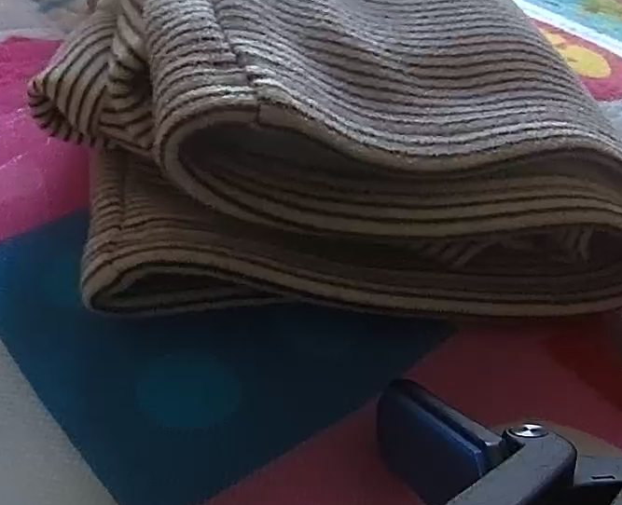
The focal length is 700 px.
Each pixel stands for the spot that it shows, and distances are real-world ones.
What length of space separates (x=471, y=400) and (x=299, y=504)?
54mm

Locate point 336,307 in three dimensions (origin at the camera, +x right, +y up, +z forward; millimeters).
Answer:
(6, -13, 171)

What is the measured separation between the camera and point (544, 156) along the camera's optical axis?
0.177m

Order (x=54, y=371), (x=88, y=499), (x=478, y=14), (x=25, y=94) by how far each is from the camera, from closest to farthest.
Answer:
(x=88, y=499), (x=54, y=371), (x=478, y=14), (x=25, y=94)

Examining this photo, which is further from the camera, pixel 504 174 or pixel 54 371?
pixel 504 174

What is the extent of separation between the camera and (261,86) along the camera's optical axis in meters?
0.137

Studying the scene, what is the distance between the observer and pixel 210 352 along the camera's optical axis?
0.164m

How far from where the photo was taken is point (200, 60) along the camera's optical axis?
0.141 meters

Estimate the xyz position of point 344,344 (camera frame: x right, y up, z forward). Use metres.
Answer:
(0.009, -0.023, 0.174)

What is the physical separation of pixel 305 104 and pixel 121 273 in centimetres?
5.6

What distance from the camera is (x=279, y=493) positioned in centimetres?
13.8

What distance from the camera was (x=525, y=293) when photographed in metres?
0.187

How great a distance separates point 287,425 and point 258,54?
0.081 meters

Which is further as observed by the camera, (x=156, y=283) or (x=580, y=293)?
(x=580, y=293)

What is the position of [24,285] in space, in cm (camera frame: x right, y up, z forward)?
(-7.2, -0.9, 16.7)

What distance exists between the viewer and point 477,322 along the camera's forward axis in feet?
0.616

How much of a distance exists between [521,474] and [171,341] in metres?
0.098

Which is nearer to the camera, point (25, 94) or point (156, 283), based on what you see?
point (156, 283)

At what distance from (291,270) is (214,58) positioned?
0.052 meters

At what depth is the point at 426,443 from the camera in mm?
122

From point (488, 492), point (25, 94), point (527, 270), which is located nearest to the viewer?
point (488, 492)

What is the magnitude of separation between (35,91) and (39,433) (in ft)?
0.318

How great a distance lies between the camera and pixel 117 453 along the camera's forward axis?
13.7 cm
